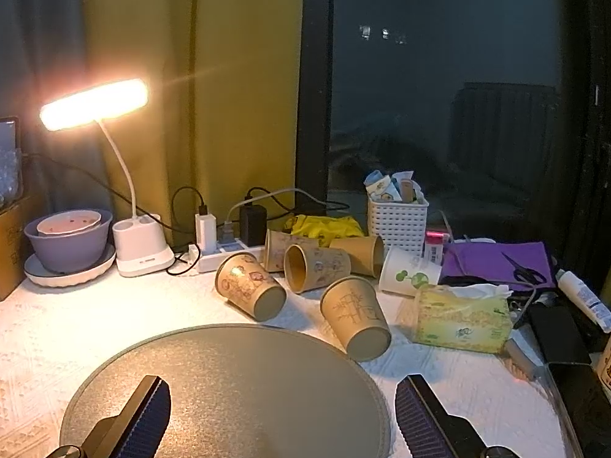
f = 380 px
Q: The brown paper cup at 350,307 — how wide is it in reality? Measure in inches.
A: 2.3 in
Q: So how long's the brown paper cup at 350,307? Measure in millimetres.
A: 101 mm
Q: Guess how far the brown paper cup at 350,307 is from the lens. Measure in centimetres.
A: 41.6 cm
